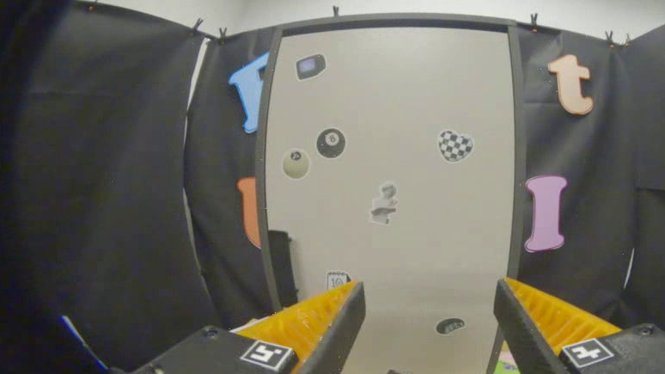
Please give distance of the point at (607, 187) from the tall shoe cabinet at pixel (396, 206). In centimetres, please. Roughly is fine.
63 cm.

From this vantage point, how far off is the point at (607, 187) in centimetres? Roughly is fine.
43 cm.

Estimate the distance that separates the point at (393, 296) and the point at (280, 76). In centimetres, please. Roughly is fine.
30 cm.

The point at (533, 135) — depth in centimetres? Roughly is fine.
48 cm.

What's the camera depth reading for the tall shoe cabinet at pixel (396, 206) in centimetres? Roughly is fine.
26 cm.

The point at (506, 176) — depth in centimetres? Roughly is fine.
22 cm.

